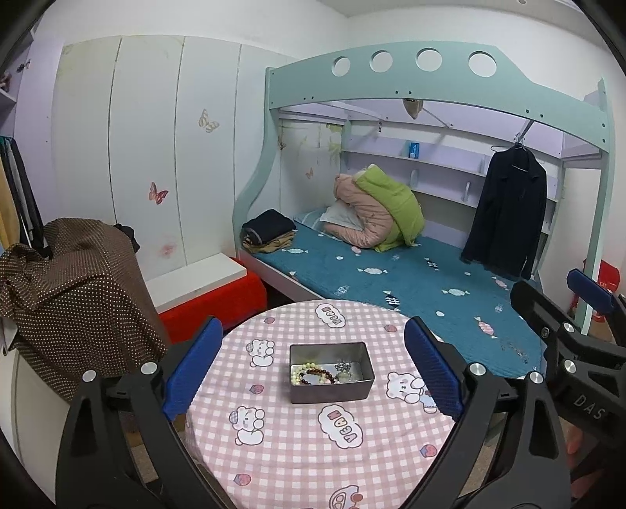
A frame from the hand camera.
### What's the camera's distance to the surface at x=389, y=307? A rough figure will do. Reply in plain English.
Approximately 1044 mm.

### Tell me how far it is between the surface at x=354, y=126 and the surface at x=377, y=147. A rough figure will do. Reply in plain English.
316 mm

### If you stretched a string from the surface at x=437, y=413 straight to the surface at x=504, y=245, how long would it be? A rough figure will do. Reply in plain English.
Best guess: 1361 mm.

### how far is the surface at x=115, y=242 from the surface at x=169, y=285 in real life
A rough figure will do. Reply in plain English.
Around 596 mm.

